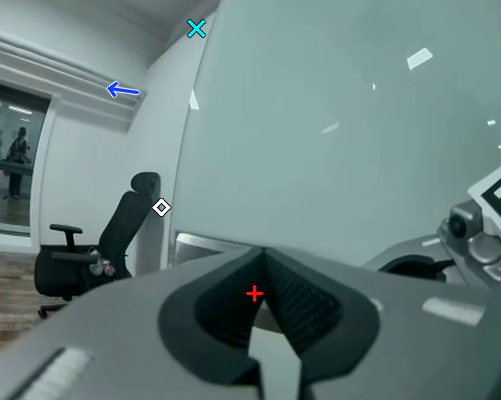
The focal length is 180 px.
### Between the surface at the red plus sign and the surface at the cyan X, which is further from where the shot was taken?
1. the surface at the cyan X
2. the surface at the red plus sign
1

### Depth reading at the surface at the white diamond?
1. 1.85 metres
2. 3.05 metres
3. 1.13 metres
3

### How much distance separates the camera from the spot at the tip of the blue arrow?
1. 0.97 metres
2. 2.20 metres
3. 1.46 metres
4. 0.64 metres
3

